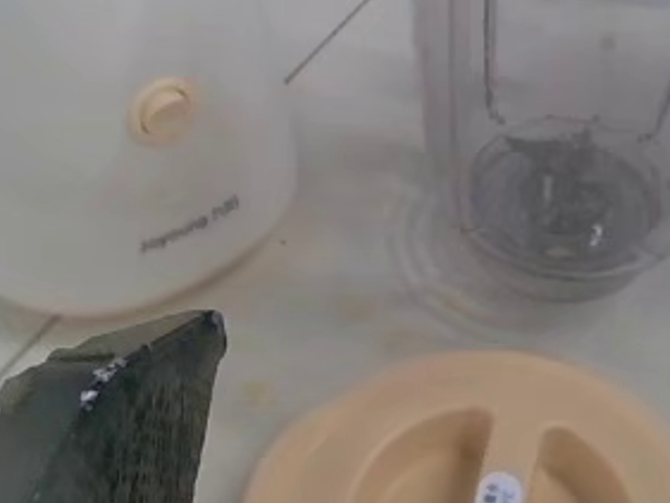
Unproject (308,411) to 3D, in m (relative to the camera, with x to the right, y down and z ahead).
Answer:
(-0.008, 0.051, 0.303)

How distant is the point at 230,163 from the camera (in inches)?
12.53

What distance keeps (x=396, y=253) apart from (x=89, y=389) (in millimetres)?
285

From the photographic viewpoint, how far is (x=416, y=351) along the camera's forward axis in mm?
319

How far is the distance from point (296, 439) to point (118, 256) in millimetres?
88

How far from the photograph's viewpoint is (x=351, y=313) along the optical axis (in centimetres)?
33.3

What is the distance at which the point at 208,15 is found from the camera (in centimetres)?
29.0

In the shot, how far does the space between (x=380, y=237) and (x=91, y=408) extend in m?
0.29

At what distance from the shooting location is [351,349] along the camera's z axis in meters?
0.32

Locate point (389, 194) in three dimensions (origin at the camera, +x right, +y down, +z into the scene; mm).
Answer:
(22, -23, 373)

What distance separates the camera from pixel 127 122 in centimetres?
28.8

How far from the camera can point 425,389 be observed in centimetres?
28.4

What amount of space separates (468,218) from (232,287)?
3.47 inches

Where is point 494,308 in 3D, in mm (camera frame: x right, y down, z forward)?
(57, 20, 332)

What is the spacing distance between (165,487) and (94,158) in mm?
224

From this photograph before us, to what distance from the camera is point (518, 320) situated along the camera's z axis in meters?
0.33

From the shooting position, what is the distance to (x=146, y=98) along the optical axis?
11.29 inches
